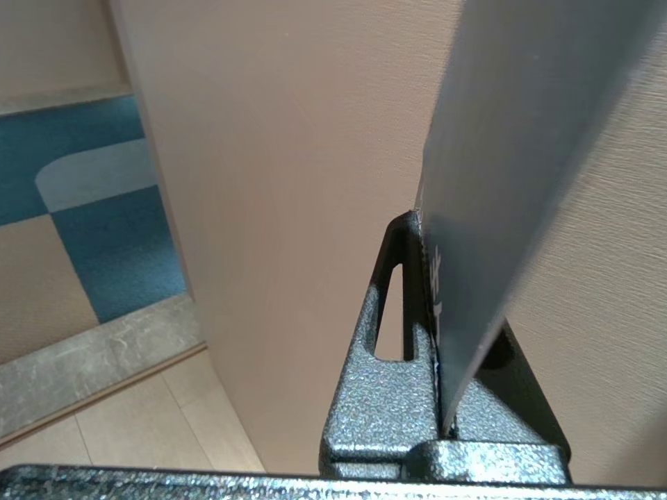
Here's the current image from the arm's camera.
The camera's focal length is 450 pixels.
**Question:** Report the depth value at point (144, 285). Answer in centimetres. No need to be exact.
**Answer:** Around 145 cm.

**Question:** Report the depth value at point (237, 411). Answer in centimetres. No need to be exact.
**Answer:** Around 106 cm.

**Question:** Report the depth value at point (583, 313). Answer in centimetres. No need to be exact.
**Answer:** Around 14 cm.

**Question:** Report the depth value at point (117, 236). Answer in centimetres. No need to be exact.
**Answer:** Around 164 cm.

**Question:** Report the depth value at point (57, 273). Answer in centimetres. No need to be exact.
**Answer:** Around 149 cm.

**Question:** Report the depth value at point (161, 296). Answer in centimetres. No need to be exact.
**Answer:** Around 142 cm.

